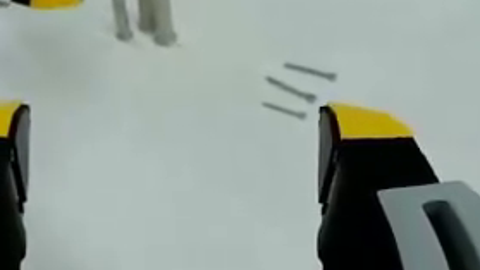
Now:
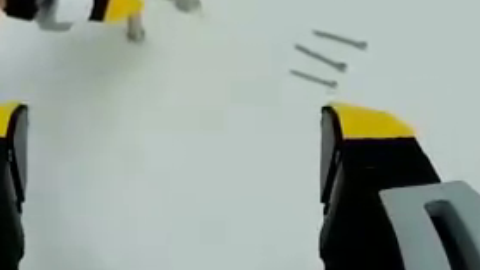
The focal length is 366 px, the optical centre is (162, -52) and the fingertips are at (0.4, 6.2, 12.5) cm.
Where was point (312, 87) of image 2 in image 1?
[283, 118]
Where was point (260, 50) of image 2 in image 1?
[235, 81]
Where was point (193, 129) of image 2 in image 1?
[172, 156]
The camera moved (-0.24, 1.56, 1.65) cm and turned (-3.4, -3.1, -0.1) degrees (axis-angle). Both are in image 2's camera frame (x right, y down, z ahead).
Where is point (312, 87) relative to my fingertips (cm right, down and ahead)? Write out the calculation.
In image 1: (283, 118)
Lens distortion: too large to triangulate
Depth ~ 25.0 cm
Right of the camera ~ 11.6 cm
Down from the camera ~ 10.7 cm
Offset = (right, down, depth) - fingertips = (11.6, 10.7, 25.0) - (0.4, 6.2, 12.5) = (11.2, 4.5, 12.5) cm
Would the fingertips close on that exact spot? no
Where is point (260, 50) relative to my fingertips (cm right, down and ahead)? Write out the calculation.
In image 1: (235, 81)
Lens distortion: small
Corrected for the turn = (235, 81) rotated by (3.4, 3.1, 0.1) degrees = (254, 58)
Parallax in y = 58 - 50 = 8 px, too small to triangulate
Depth ~ 30.0 cm
Right of the camera ~ 8.5 cm
Down from the camera ~ 8.8 cm
Offset = (right, down, depth) - fingertips = (8.5, 8.8, 30.0) - (0.4, 6.2, 12.5) = (8.1, 2.6, 17.5) cm
Would the fingertips close on that exact spot? no
